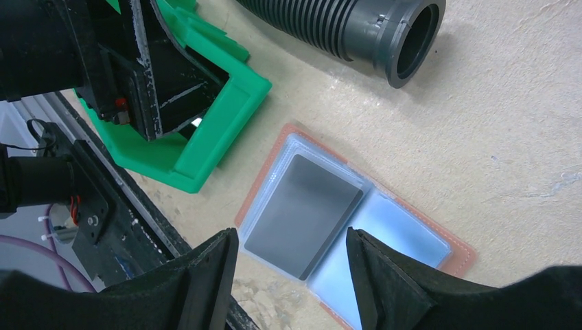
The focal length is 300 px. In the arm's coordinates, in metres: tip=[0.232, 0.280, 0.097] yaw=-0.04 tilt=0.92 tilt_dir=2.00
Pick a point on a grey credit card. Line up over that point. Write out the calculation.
Grey credit card: pixel (313, 201)
Going straight down, the gripper lands at: (342, 205)
Offset right in the picture ≈ -0.018 m
Offset up in the picture ≈ 0.002 m
Picture right, in the arm's axes = (cos(yaw), sin(yaw)) = (cos(-0.04), sin(-0.04)) = (0.999, -0.040)
Picture up, in the arm's axes = (-sin(yaw), cos(yaw)) = (0.040, 0.999)
Move = offset right × picture right + offset up × picture up = -0.018 × (0.999, -0.040) + 0.002 × (0.040, 0.999) = (-0.018, 0.003) m
New position = tip + move = (0.232, 0.280) + (-0.018, 0.003) = (0.214, 0.283) m
Distance to move = √((-0.018)² + 0.003²) = 0.018 m
Already lined up (within 0.02 m)? 0.018 < 0.02, so yes
